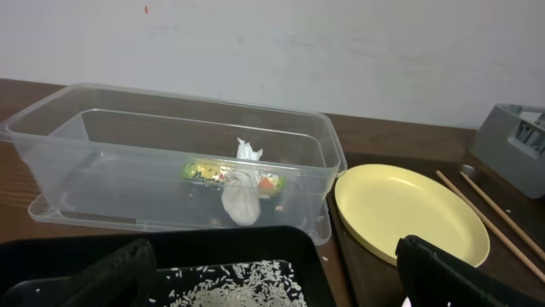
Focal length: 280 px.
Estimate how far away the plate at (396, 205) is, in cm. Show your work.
Real span ≈ 17.7 cm
Edges: (340, 213), (478, 216)
Span in pixels = √((478 − 340)² + (216 − 213)²) = 138 px
Depth = focal length × real span ÷ span in pixels = 280 × 17.7 ÷ 138 = 35.9 cm
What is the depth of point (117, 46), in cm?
54.2
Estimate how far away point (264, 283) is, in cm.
25.7
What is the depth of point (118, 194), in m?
0.28
